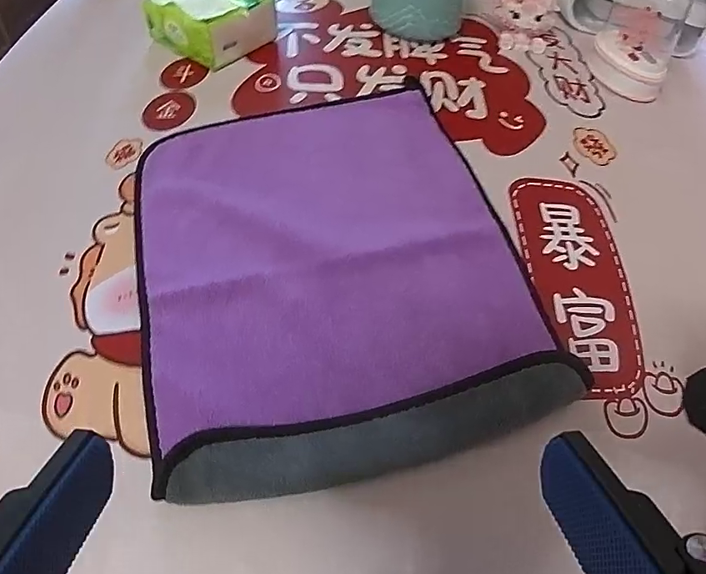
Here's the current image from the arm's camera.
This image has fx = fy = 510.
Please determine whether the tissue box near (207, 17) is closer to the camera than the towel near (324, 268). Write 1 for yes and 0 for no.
0
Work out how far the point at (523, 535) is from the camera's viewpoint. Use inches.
Roughly 11.3in
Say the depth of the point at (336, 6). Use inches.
Roughly 23.9in
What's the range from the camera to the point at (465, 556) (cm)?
Roughly 28.0cm
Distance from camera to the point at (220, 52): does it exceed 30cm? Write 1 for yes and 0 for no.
1
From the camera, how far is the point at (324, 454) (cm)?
Roughly 29.9cm
